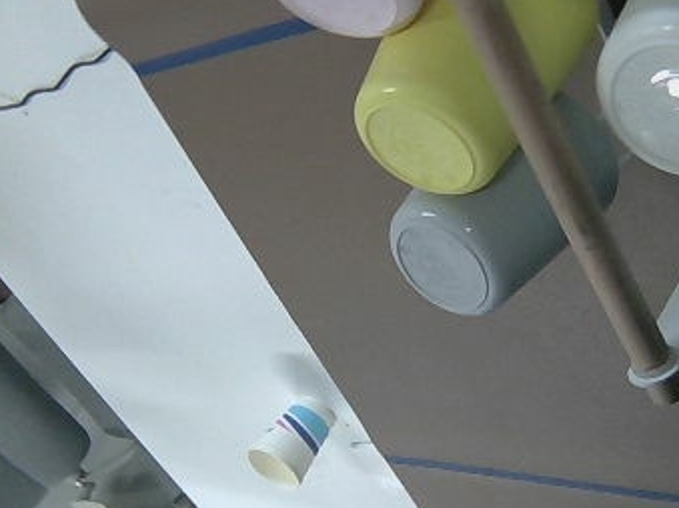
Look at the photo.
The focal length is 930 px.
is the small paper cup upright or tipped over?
it looks tipped over on its side.
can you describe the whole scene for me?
a small paper cup with blue and pink stripes sits on a white strip that runs diagonally across a grey-brown surface with lines of blue tape. on the right, several glossy mugs or cups in yellow-green, grey and white are grouped around a wooden rod. part of some grey equipment shows in the lower left corner.
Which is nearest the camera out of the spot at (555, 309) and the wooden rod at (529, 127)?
wooden rod at (529, 127)
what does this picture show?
it shows some glossy coloured cups by a wooden rod, with a small striped paper cup on a white strip nearby.
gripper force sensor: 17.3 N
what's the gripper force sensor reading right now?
it's reading 17.3 N.
